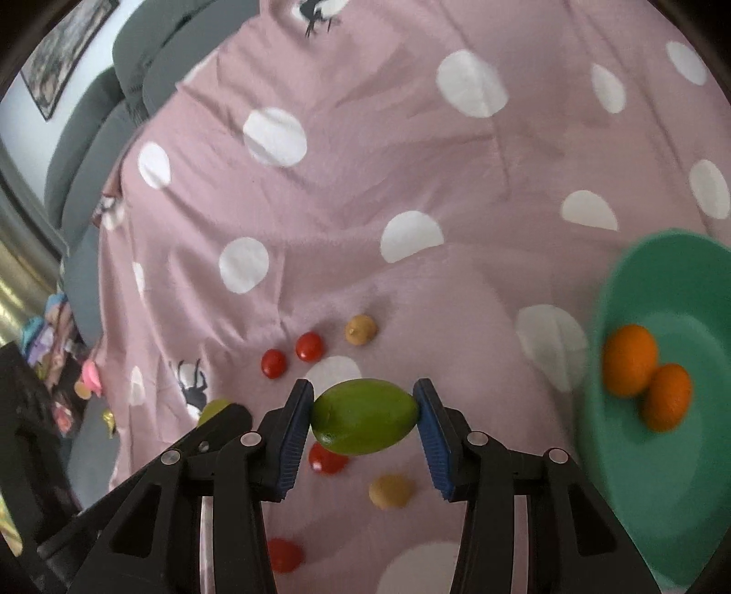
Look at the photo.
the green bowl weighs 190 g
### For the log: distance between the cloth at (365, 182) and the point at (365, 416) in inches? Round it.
Approx. 9 inches

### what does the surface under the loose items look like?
it's covered with a dusty pink cloth that has big white dots on it.

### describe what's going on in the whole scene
a black gripper is holding a smooth green oval item above a pink cloth with white dots. small red and tan round items are scattered on the cloth, and a green bowl on the right holds two orange fruits. a grey couch is visible in the background.

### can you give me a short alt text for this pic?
a black gripper holds a green oval fruit over a pink spotted cloth, next to a green bowl with two orange fruits.

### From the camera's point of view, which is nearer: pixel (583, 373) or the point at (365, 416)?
The point at (365, 416)

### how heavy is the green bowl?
190 g

